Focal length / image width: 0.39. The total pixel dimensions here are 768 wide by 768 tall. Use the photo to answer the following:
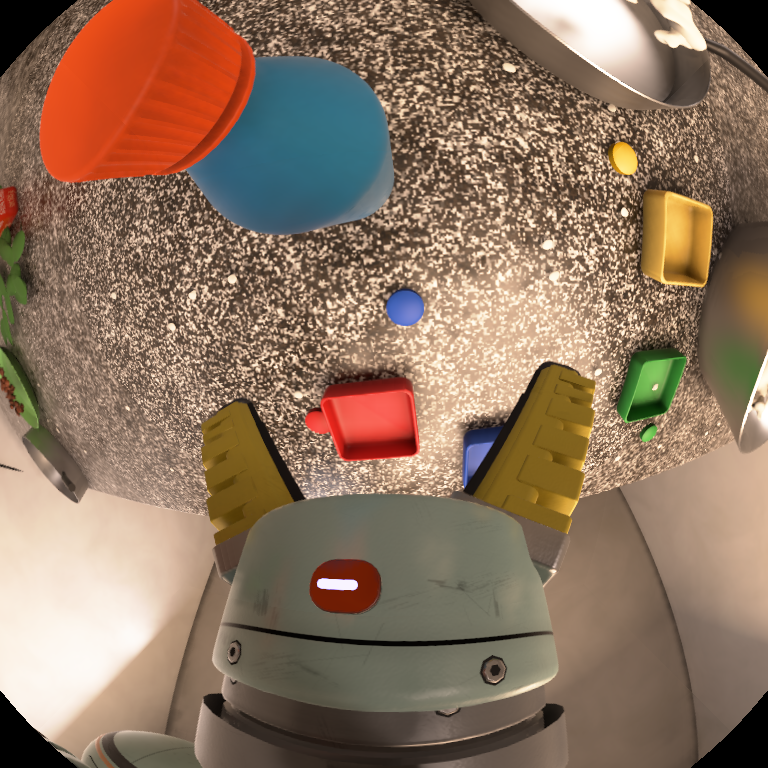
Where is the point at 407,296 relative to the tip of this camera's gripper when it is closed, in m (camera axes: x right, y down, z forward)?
(0.016, -0.083, 0.118)

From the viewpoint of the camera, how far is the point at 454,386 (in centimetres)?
29.4

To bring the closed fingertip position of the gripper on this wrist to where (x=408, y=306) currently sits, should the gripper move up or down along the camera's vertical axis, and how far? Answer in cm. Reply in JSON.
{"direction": "up", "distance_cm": 7.6}

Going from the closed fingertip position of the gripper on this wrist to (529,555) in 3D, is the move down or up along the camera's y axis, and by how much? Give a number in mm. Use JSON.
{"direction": "down", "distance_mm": 20}

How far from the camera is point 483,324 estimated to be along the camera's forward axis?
0.256 m

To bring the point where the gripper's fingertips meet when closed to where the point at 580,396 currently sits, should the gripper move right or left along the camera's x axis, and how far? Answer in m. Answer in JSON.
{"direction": "right", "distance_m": 0.059}

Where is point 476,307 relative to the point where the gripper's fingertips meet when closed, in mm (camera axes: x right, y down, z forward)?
(78, -79, 130)

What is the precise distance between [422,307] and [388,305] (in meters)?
0.029

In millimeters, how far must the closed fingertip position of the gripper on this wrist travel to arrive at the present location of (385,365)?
169

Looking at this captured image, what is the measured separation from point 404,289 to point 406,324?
0.100 ft

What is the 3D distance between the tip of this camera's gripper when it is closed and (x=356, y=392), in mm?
160

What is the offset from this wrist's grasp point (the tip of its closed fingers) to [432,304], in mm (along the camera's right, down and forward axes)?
(39, -80, 131)

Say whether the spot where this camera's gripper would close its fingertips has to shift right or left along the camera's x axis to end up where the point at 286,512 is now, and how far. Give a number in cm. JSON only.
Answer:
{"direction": "left", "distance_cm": 2.0}

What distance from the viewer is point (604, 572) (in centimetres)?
122.7

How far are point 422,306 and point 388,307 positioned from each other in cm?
2.9

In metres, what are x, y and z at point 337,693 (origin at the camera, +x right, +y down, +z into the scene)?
(-0.005, 0.034, 0.020)

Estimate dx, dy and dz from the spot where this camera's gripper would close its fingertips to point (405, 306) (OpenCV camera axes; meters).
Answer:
(0.014, -0.076, 0.123)

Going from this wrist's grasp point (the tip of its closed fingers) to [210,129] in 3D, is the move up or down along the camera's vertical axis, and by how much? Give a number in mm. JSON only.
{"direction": "up", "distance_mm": 50}

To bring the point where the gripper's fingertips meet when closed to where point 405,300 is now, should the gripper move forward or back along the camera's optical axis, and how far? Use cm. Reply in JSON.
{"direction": "forward", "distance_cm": 12.0}

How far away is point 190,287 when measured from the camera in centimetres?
24.4
